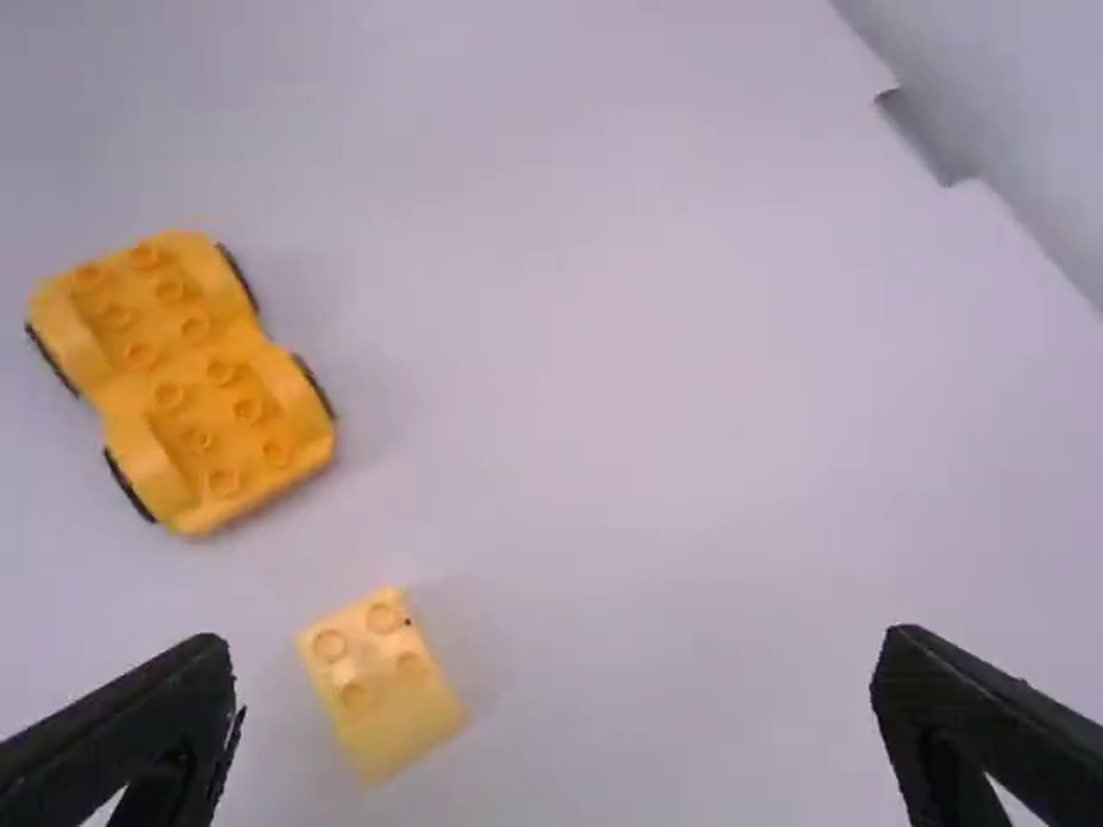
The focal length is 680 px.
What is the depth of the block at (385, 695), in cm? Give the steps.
Actual size ≈ 4.8 cm
Opposite edges: (339, 612), (418, 755)
Apparent size = sqrt((418 - 339)^2 + (755 - 612)^2) = 163 px
Distance = focal length * actual size / apparent size = 680 * 4.8 / 163 = 20.0 cm
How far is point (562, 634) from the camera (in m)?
0.227
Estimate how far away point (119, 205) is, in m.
0.244
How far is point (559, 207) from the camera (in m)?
0.292
